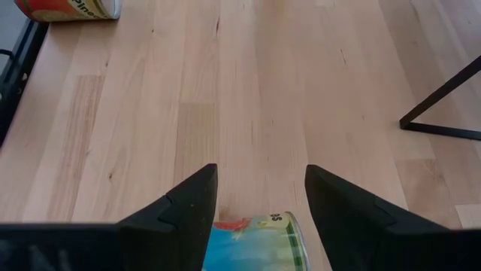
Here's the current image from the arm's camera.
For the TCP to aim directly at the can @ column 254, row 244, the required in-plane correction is 0.1 cm to the left and 7.4 cm down.
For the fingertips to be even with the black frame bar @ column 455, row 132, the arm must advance 16.4 cm.
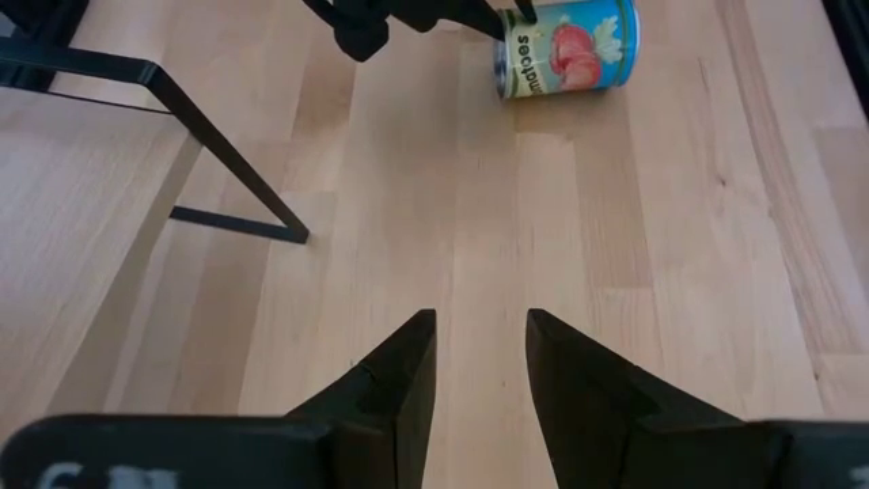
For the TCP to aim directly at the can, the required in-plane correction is 8.4 cm to the right and 8.1 cm up.
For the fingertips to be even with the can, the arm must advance 25.4 cm.
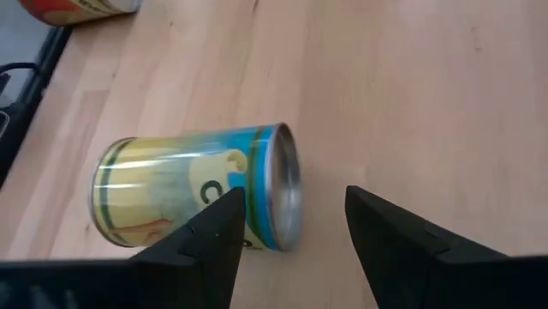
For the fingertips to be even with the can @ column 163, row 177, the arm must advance 2.7 cm.
